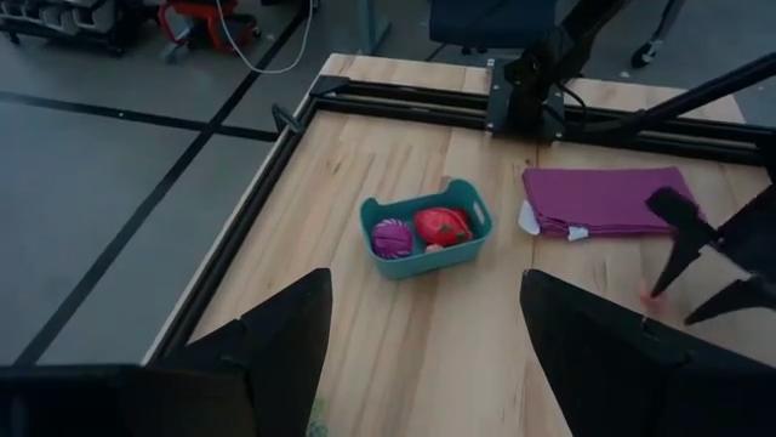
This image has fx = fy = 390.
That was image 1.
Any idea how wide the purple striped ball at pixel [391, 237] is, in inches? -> 2.0
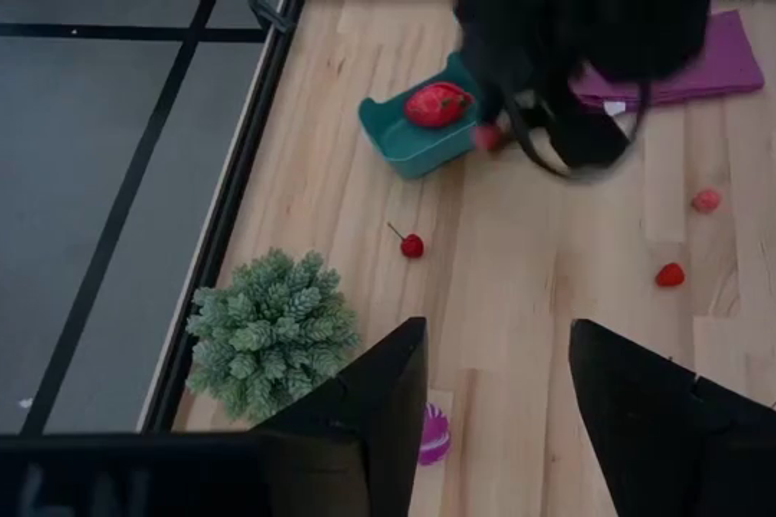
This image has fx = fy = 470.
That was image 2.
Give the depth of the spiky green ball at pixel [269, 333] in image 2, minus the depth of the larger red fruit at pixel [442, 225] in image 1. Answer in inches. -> -4.7
